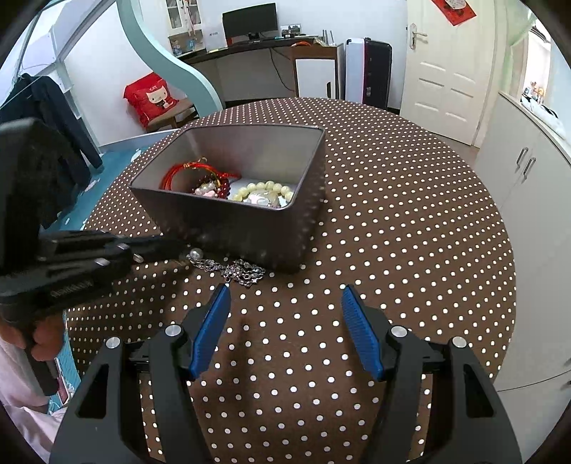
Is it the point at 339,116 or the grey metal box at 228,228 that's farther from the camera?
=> The point at 339,116.
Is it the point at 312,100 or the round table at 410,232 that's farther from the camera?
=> The point at 312,100.
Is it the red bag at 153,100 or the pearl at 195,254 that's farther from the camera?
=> The red bag.
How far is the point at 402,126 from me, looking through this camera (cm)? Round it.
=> About 29 centimeters.
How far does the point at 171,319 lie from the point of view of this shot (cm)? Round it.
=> About 15 centimeters.
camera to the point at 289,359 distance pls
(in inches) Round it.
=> About 5 inches.
